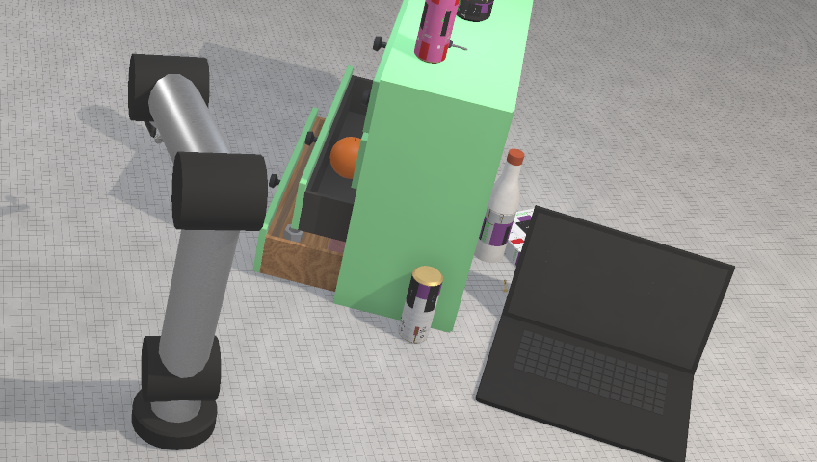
The distance between the lens and pixel (229,66) is 2.92 meters.
Measured in 3D, the distance from pixel (523,126) to the laptop at (604,334) is 0.76 meters.
The 3D distance between the can at (420,304) and the bottle at (500,211) comes to 0.31 meters.
Straight-line distance, pixel (451,159) to pixel (340,290): 0.34 meters.
The picture puts the can at (420,304) at a depth of 2.21 meters.
